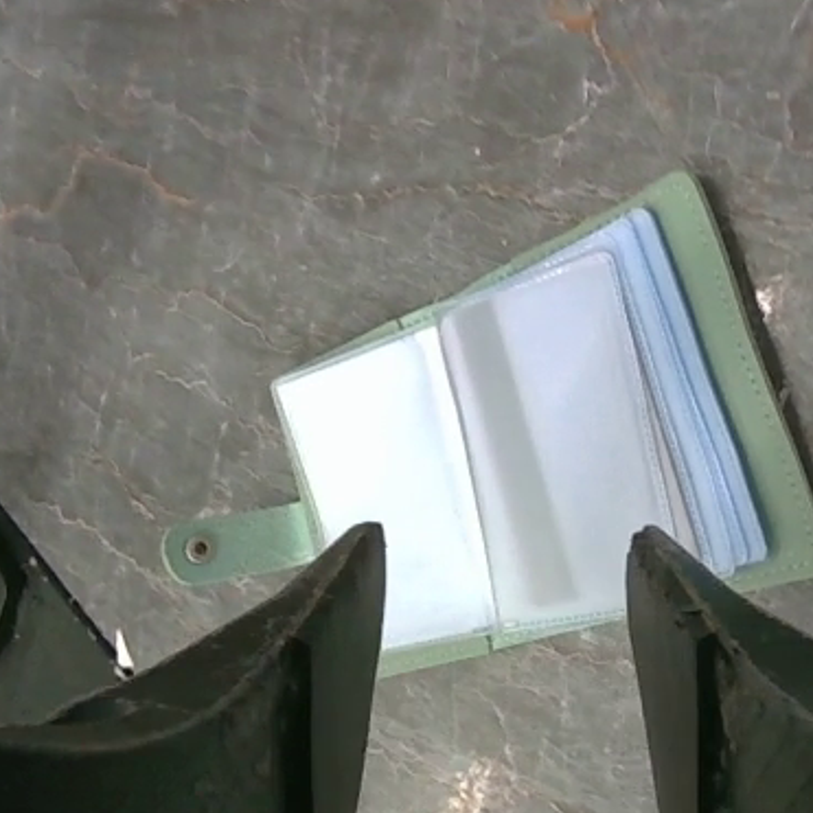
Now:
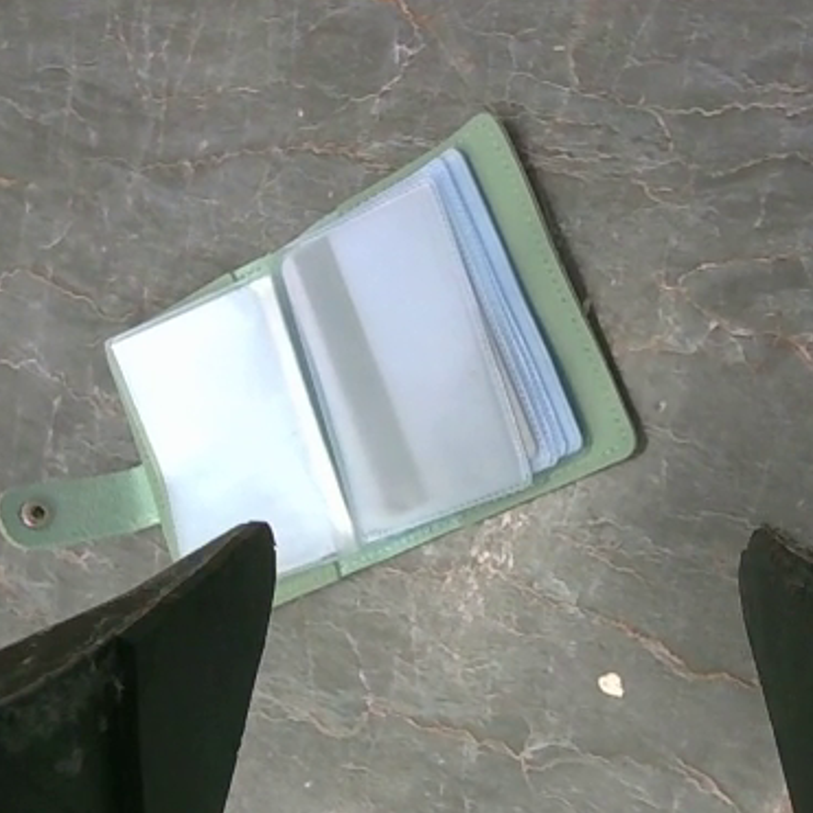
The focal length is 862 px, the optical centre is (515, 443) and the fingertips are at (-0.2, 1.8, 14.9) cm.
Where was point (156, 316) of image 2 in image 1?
[321, 358]
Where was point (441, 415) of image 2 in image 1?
[597, 510]
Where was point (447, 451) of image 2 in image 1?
[601, 549]
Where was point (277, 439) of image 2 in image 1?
[435, 503]
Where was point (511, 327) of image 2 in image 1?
[692, 417]
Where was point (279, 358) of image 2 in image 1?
[440, 420]
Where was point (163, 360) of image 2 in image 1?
[326, 405]
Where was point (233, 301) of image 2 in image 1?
[397, 352]
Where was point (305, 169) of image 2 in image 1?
[479, 213]
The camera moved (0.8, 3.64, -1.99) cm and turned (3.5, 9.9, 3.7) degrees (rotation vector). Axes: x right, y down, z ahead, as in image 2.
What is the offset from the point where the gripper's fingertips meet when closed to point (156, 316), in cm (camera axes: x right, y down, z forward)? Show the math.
Match in image 1: (321, 358)
Lens distortion: small
Without the rotation = (321, 358) rotated by (-3.5, -9.9, -3.7) degrees = (154, 426)
Disparity in y = 426 - 316 = 110 px
Pixels from centre = 426 - 443 = -17 px
Depth = (focal length * move down - pixels from centre * move ahead) / disparity = (862 * 3.64 - (-17) * (-1.99)) / 110 = (3137.68 - 33.83) / 110 = 3103.85 / 110 = 28.2 cm
Right of the camera = (x - centre x) * depth / focal length = (156 - 515) * 28.2 / 862 = -11.7 cm
Down from the camera = (y - centre y) * depth / focal length = (316 - 443) * 28.2 / 862 = -4.2 cm
Offset = (right, down, depth) - fingertips = (-11.7, -4.2, 28.2) - (-0.2, 1.8, 14.9) = (-11.5, -6.0, 13.3) cm
If I closed now, would that point be between the fingertips? no
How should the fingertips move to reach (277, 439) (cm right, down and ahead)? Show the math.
Match in image 1: (435, 503)
Lens distortion: small
Without the rotation = (435, 503) rotated by (-3.5, -9.9, -3.7) degrees = (286, 569)
Disparity in y = 569 - 439 = 130 px
Pixels from centre = 569 - 443 = 126 px
Depth = (focal length * move down - pixels from centre * move ahead) / disparity = (862 * 3.64 - 126 * (-1.99)) / 130 = (3137.68 - (-250.74)) / 130 = 3388.42 / 130 = 26.1 cm
Right of the camera = (x - centre x) * depth / focal length = (277 - 515) * 26.1 / 862 = -7.2 cm
Down from the camera = (y - centre y) * depth / focal length = (439 - 443) * 26.1 / 862 = -0.1 cm
Offset = (right, down, depth) - fingertips = (-7.2, -0.1, 26.1) - (-0.2, 1.8, 14.9) = (-7.0, -1.9, 11.2) cm
If I closed now, would that point be between the fingertips? no
